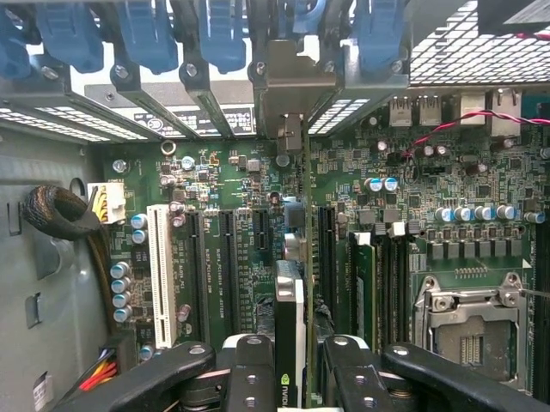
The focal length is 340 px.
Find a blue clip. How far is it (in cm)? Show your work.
Pixel: (145, 34)
Edges: (124, 41), (171, 30)
Size in pixels = sqrt((171 - 124)**2 + (41 - 30)**2) = 48 px
Physical size ~ 1.2 cm
Distance from the camera = focal length * physical size / size in pixels = 340 * 1.2 / 48 = 8.5 cm
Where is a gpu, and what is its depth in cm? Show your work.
Pixel: (290, 342)
Edges: (275, 333), (305, 333)
Size in pixels = 305 - 275 = 30 px
Physical size ~ 1.1 cm
Distance from the camera = focal length * physical size / size in pixels = 340 * 1.1 / 30 = 12.5 cm
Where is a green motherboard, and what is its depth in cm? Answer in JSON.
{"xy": [447, 172], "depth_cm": 21.4}
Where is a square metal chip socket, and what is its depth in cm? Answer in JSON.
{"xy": [468, 326], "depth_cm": 21.9}
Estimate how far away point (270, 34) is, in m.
0.098
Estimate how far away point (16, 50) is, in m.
0.089
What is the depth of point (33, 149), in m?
0.154
